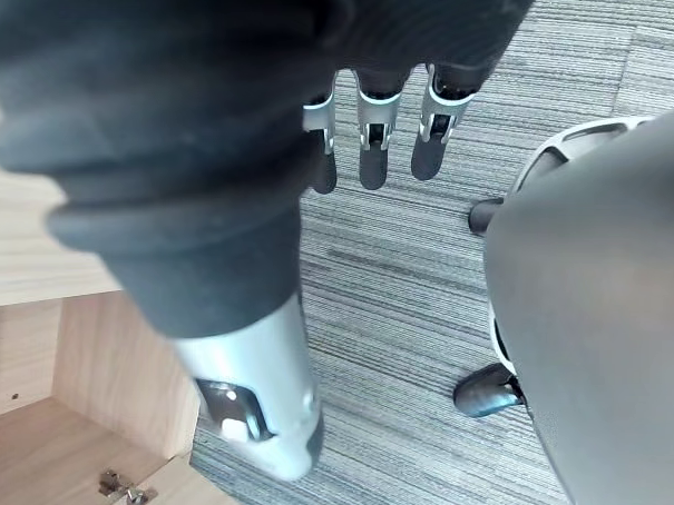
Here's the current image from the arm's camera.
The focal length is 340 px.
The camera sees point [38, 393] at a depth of 29.4 in.
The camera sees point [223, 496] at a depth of 25.7 in.
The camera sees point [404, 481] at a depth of 24.2 in.
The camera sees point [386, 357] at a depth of 24.6 in.
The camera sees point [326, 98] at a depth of 4.6 in.
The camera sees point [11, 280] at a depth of 13.4 in.
